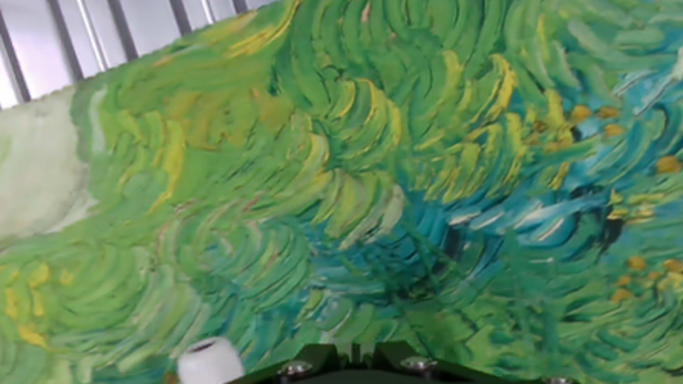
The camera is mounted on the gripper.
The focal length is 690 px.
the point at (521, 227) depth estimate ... 444 mm
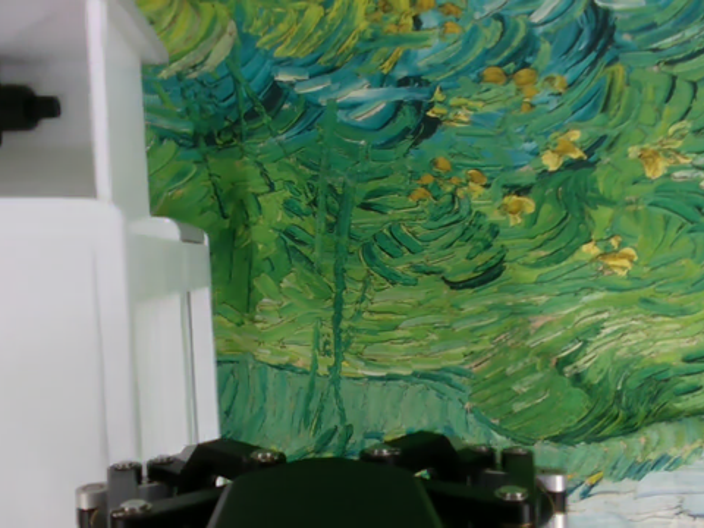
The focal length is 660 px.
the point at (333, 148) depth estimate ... 429 mm
